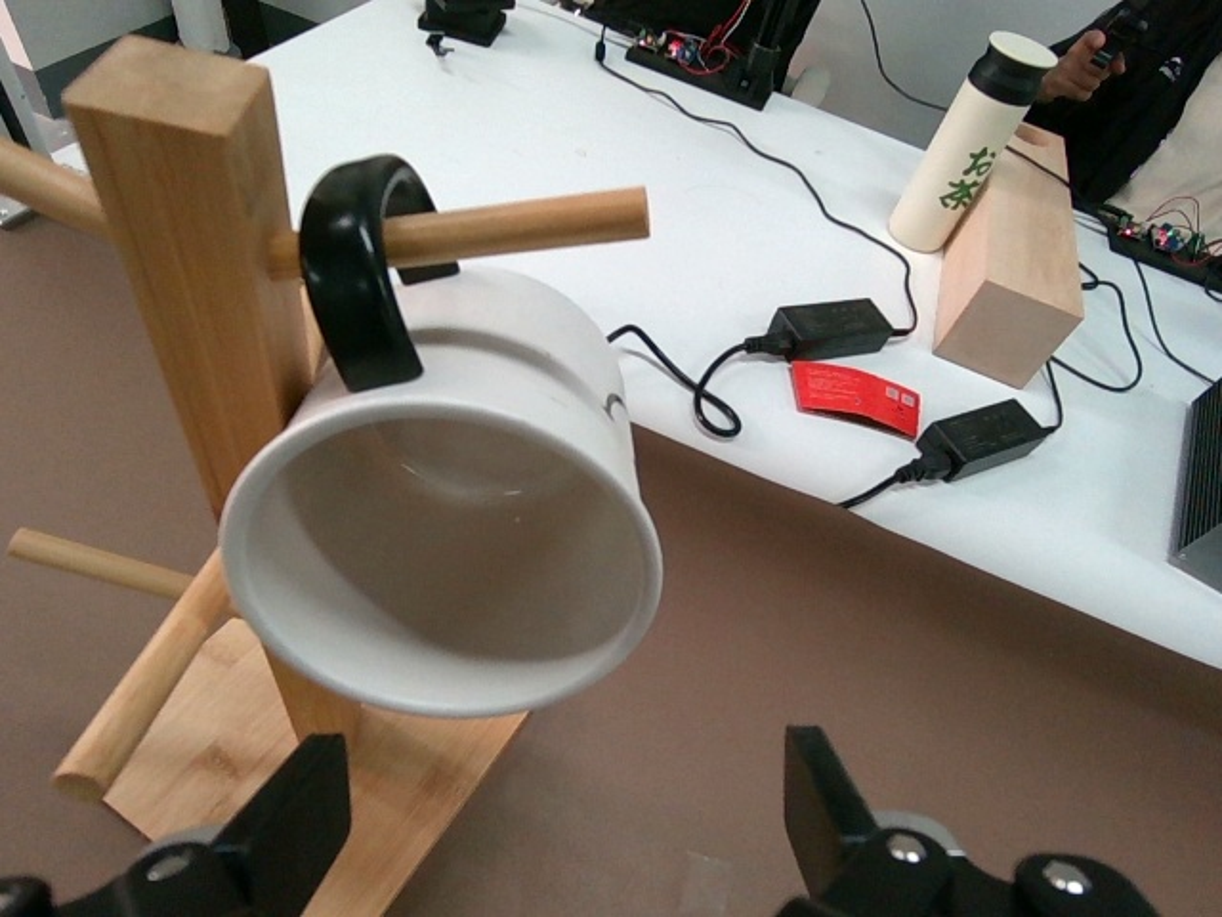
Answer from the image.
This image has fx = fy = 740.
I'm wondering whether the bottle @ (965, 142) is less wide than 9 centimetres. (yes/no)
yes

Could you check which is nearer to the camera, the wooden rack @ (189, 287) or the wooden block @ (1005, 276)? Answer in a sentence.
Measured from the camera, the closer of the wooden rack @ (189, 287) and the wooden block @ (1005, 276) is the wooden rack.

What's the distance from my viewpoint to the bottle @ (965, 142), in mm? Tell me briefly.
The bottle @ (965, 142) appears at a camera distance of 753 millimetres.

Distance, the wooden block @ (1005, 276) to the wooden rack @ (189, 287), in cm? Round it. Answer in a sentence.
Measured point to point, the wooden block @ (1005, 276) and the wooden rack @ (189, 287) are 69 centimetres apart.

